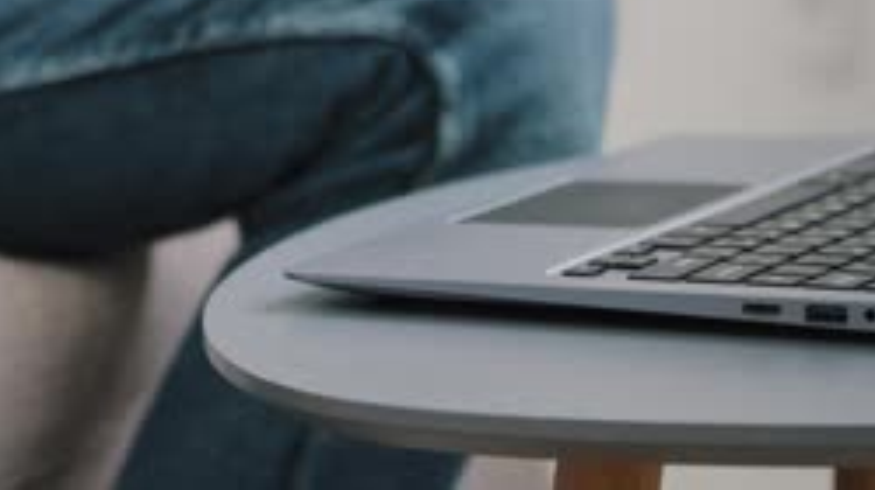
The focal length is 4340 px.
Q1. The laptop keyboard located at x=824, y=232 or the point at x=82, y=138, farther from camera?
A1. the point at x=82, y=138

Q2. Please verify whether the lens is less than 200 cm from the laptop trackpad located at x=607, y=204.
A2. yes

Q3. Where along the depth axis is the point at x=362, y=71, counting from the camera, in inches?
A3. 61.9 in

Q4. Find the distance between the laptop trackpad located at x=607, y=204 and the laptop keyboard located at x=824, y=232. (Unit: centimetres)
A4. 8.6 cm

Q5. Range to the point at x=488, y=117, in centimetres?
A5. 156.3 cm

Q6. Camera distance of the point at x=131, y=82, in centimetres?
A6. 159.9 cm

